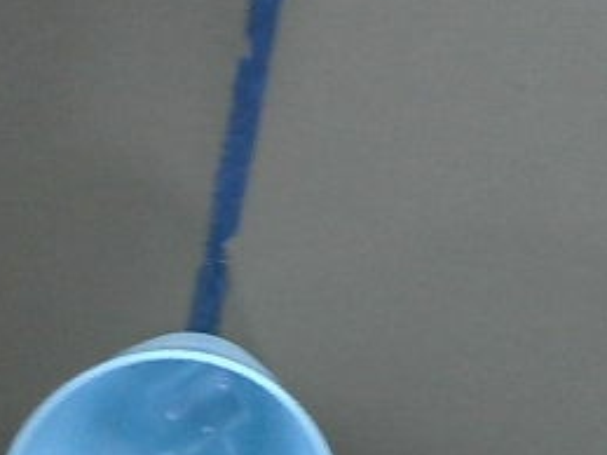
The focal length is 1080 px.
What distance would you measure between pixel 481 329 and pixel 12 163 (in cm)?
14.7

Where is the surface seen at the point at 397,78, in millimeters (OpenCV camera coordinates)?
(28, -44, 319)

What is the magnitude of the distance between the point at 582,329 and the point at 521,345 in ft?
0.06

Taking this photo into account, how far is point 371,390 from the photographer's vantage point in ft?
1.07

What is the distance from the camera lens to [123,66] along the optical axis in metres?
0.32

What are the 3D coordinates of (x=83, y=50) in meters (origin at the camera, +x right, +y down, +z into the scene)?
(-0.065, -0.052, 0.314)

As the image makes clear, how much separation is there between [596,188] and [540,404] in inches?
2.59

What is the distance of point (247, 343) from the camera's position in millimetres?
323

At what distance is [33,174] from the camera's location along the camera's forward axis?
316mm

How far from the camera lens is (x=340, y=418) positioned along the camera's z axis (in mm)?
326

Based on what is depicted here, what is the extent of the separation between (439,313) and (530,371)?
32 millimetres

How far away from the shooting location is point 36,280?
318 mm

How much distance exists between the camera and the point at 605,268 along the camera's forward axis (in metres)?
0.33

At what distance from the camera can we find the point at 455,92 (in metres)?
0.32

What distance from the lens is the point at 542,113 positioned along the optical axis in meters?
0.32

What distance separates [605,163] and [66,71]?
0.16m

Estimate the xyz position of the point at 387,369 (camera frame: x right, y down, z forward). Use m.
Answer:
(0.025, 0.041, 0.326)
